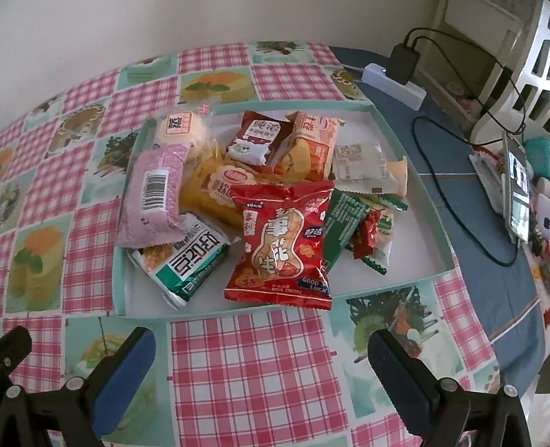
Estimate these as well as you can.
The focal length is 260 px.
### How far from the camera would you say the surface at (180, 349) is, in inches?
6.7 in

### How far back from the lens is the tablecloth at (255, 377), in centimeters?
16.1 cm

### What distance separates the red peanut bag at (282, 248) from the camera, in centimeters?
15.5 cm

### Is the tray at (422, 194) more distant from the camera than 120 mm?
yep

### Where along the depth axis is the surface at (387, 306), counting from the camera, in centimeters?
19.9 cm

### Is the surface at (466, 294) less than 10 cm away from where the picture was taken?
nope

